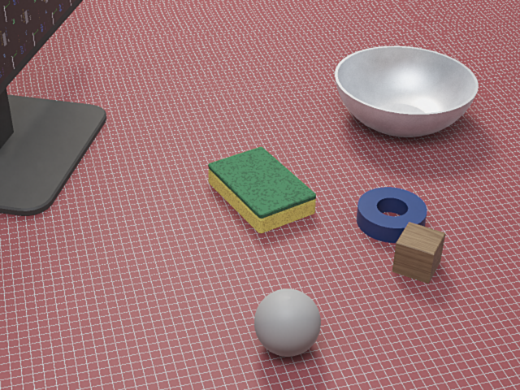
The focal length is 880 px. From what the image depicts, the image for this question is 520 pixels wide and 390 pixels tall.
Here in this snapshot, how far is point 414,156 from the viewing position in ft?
3.302

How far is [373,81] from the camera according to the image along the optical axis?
1.104 metres

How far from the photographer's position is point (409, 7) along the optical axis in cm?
134.3

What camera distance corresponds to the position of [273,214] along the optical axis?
877 millimetres

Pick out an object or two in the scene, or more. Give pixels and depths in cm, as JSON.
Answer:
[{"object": "sponge", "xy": [262, 189], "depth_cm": 90.3}, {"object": "bowl", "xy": [405, 89], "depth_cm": 110.7}]

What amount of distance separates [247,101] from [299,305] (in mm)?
433

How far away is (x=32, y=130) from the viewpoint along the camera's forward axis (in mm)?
1016

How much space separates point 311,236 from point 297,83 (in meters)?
0.320

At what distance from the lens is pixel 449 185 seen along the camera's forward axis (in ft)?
3.151

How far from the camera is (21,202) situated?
902mm

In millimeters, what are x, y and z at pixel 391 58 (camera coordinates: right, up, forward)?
(166, 172, 1108)

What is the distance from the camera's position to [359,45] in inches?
48.64

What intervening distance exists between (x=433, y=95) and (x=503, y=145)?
115 mm

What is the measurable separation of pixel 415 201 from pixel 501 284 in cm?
12.7

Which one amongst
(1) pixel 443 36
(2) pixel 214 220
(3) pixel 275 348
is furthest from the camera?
(1) pixel 443 36

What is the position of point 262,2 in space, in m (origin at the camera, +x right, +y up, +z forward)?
(0.004, 0.295, 1.346)

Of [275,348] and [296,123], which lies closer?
[275,348]

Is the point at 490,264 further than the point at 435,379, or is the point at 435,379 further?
the point at 490,264
